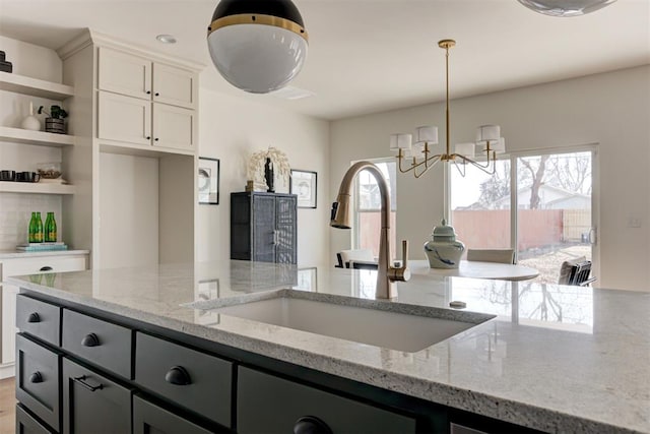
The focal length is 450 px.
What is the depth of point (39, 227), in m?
3.684
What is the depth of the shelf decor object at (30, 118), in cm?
361.7
